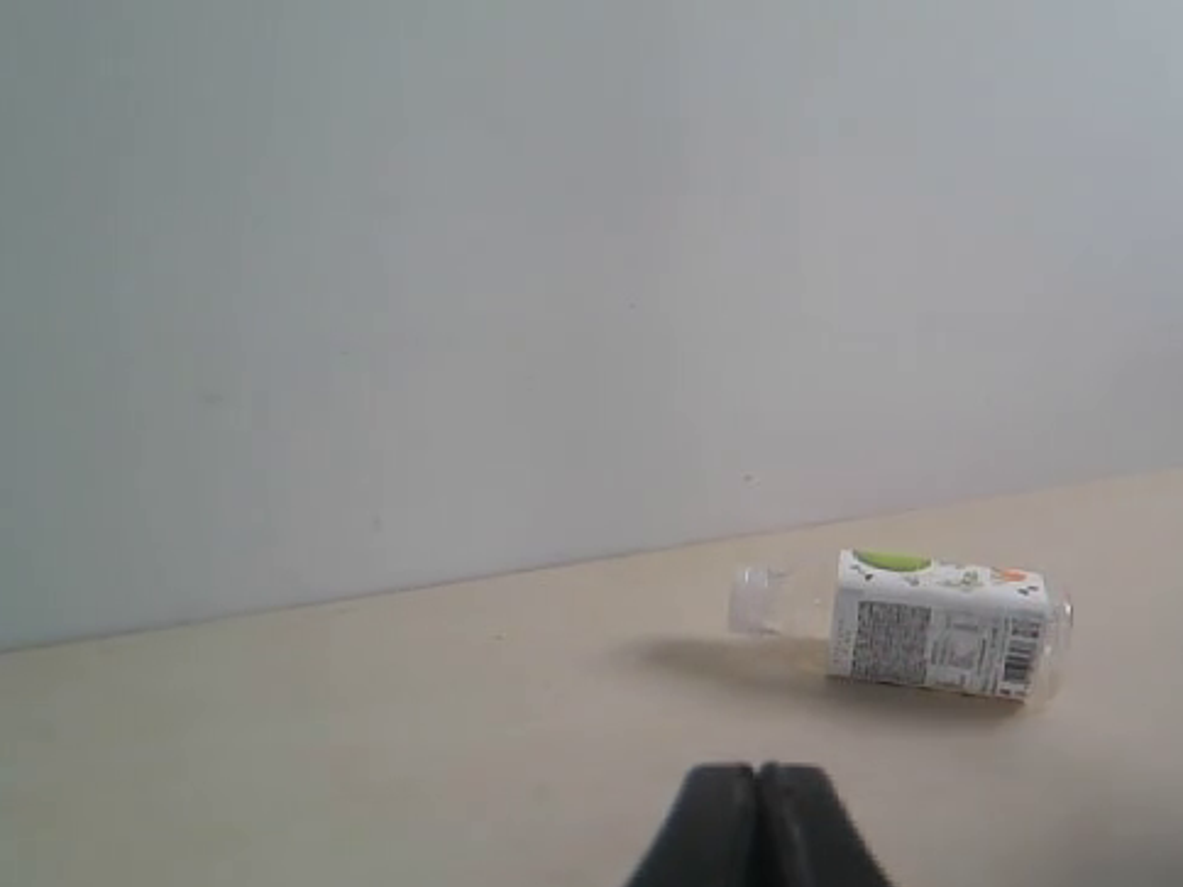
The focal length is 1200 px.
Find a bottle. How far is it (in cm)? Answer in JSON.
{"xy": [898, 621], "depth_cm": 62.6}
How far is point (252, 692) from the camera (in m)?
0.590
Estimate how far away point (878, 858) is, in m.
0.510
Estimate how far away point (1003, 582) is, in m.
0.636
